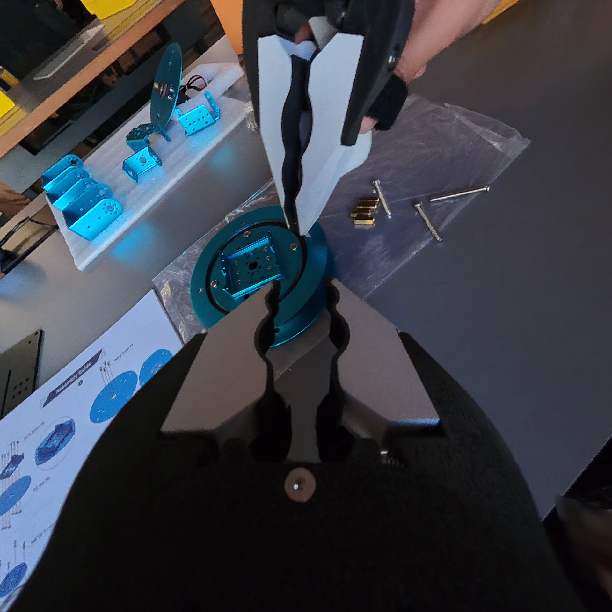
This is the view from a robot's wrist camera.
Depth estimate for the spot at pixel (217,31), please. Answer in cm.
225.7 centimetres.
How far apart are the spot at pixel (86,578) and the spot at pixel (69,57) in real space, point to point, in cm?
163.3 centimetres.
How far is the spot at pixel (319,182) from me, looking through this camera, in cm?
15.3 centimetres.
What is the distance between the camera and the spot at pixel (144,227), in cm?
31.8 centimetres.
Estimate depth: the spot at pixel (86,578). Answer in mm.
39 millimetres.
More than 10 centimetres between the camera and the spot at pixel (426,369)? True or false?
False.
